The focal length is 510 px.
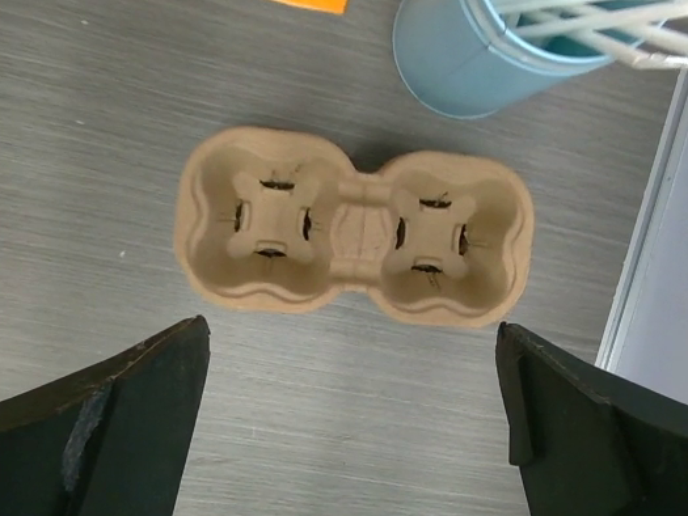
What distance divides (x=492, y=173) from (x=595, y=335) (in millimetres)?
187

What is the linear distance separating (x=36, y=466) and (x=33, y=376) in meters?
0.345

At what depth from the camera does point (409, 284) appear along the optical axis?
0.335m

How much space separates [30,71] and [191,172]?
149 millimetres

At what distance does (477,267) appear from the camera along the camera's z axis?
0.342m

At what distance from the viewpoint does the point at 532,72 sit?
24.1 centimetres

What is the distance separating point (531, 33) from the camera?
0.259 metres

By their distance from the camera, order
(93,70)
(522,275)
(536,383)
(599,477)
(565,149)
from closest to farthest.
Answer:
(599,477), (536,383), (522,275), (93,70), (565,149)

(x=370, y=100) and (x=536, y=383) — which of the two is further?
(x=370, y=100)

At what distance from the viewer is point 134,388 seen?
0.101 metres

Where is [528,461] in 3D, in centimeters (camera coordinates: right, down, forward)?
(4.3, 4.8, 11.7)

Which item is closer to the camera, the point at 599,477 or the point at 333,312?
the point at 599,477

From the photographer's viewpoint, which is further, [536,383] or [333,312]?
[333,312]

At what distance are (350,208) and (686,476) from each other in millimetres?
253

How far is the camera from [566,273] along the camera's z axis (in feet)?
1.301

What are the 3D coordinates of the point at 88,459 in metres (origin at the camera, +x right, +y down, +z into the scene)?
(-0.042, 0.033, 0.084)

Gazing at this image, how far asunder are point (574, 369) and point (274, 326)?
29.4cm

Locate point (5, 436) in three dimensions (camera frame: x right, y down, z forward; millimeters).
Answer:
(-43, 23, 66)

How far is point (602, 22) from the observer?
0.746 ft

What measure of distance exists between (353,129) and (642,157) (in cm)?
22.9

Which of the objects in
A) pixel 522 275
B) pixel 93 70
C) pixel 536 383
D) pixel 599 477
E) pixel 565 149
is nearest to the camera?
pixel 599 477

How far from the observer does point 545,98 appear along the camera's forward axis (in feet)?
1.248

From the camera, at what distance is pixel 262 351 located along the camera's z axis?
0.378 meters
